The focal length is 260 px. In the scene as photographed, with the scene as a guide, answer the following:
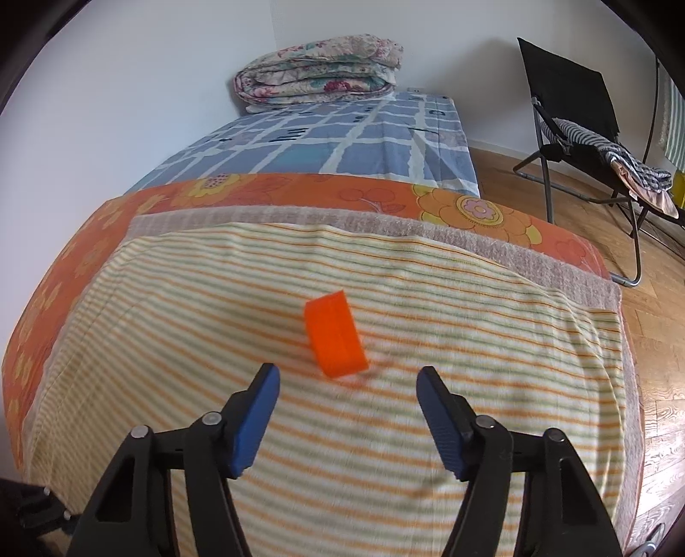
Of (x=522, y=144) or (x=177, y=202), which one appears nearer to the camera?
(x=177, y=202)

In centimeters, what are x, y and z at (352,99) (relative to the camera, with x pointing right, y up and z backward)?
(2.6, 83.0, -87.1)

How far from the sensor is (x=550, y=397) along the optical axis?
0.125 metres

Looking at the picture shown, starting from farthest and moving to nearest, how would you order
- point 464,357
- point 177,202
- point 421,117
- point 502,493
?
point 421,117
point 177,202
point 464,357
point 502,493

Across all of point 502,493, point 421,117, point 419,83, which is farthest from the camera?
point 419,83

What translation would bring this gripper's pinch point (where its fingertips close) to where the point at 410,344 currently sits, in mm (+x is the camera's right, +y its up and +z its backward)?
(39, 8, -31)

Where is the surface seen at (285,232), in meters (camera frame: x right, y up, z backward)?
(-0.056, 0.061, -0.234)

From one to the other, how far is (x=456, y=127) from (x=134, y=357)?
804mm

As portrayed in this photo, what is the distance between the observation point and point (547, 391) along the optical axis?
0.128 m

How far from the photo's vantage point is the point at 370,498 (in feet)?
0.353

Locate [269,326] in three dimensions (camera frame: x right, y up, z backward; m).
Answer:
(-0.053, -0.019, -0.175)

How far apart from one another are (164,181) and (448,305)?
0.727 meters

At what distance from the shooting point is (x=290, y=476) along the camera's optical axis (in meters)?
0.116

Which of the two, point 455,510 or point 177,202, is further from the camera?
point 177,202

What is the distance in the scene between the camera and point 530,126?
0.959 meters

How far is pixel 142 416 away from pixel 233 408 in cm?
13.2

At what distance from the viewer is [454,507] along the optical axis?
0.322 feet

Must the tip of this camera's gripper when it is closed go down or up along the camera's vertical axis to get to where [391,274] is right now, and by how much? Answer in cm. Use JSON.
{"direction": "up", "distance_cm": 5.5}

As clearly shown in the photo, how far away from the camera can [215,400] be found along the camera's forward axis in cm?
14.4

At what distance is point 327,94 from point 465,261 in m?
1.081

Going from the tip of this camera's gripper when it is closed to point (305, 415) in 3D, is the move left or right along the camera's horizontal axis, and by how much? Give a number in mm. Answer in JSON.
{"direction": "left", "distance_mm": 24}

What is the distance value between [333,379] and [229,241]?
6.66 inches

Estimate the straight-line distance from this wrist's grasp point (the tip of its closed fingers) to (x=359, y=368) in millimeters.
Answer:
6

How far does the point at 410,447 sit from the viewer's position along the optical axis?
123mm

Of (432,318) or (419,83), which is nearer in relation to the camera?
(432,318)

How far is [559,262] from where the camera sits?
0.194 m

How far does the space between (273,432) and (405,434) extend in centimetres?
7.4
